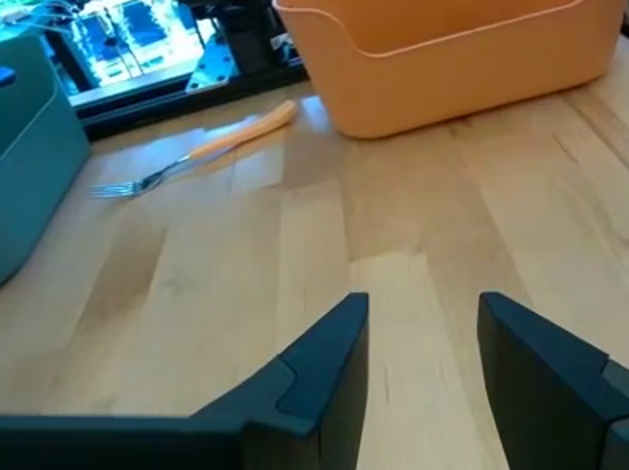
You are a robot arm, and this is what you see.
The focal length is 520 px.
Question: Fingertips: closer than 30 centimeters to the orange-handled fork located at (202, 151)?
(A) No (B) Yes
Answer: (A) No

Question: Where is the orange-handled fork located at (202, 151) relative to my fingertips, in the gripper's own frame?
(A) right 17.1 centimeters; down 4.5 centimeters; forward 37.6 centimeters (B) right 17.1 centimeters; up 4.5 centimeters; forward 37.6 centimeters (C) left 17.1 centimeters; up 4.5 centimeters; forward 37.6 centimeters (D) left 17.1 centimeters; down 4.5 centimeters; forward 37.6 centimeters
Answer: (D) left 17.1 centimeters; down 4.5 centimeters; forward 37.6 centimeters

